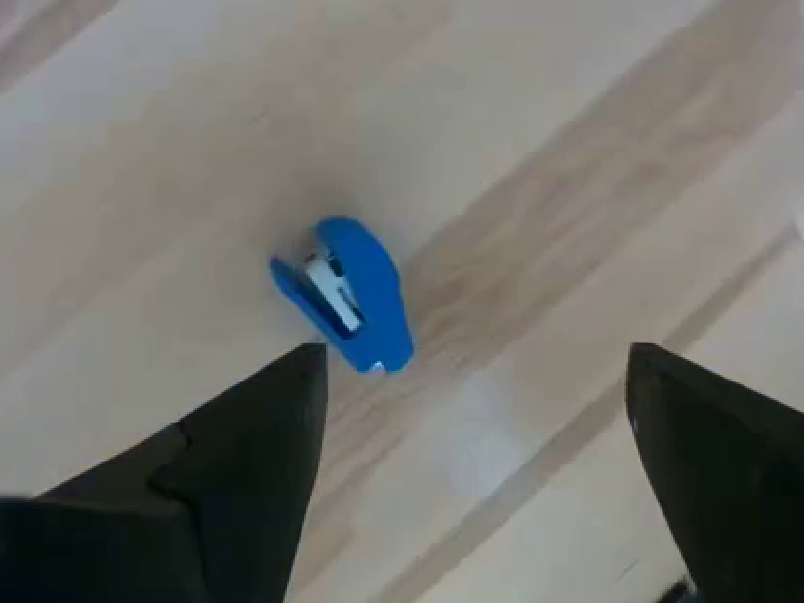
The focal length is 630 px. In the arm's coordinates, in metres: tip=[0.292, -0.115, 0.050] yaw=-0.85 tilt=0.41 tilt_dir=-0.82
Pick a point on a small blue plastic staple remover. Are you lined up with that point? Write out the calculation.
Small blue plastic staple remover: at (346, 295)
Going straight down, the gripper lands at: (392, 284)
Offset right in the picture ~ -0.011 m
Offset up in the picture ~ -0.002 m
Picture right, in the arm's axes = (cos(yaw), sin(yaw)) = (cos(-0.85), sin(-0.85)) = (0.660, -0.751)
Picture up, in the arm's axes = (-sin(yaw), cos(yaw)) = (0.751, 0.660)
Move = offset right * picture right + offset up * picture up = -0.011 * (0.660, -0.751) + (-0.002) * (0.751, 0.660) = (-0.009, 0.007) m
New position = tip + move = (0.292, -0.115) + (-0.009, 0.007) = (0.283, -0.108) m
Length of the move = sqrt((-0.009)**2 + 0.007**2) = 0.011 m
Lined up (within 0.02 m)? 0.011 < 0.02, so yes
